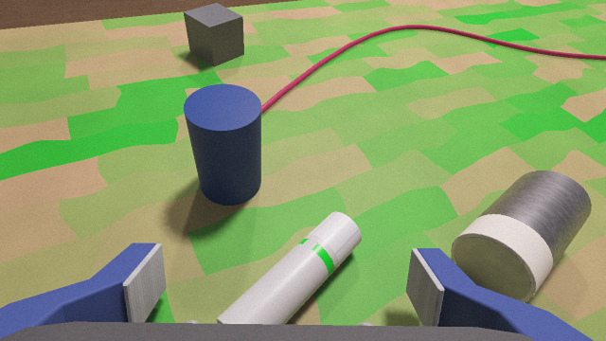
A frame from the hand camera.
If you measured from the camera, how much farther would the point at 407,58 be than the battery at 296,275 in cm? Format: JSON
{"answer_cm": 16.0}
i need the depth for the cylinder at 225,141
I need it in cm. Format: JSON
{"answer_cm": 12.7}
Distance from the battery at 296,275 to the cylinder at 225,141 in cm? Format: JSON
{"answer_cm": 5.8}
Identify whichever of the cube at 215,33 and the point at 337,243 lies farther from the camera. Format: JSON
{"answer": "cube at 215,33"}
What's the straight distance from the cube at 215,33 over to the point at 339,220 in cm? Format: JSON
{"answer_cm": 16.5}
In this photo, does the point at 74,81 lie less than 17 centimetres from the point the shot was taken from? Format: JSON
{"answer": false}
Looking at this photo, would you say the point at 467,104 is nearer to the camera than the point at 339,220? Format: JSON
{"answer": false}
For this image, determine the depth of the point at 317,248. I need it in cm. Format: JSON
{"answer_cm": 12.7}
